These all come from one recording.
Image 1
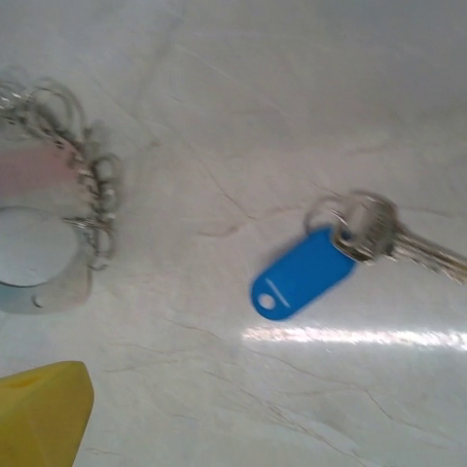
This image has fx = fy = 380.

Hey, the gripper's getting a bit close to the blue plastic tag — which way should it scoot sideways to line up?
Right.
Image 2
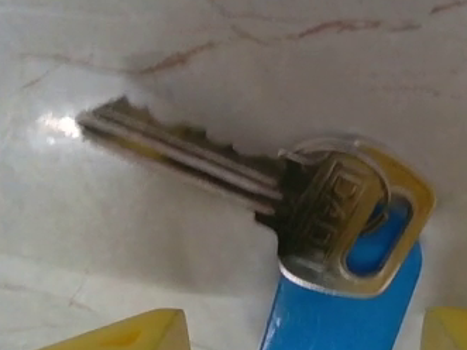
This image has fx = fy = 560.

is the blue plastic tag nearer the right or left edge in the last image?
Right.
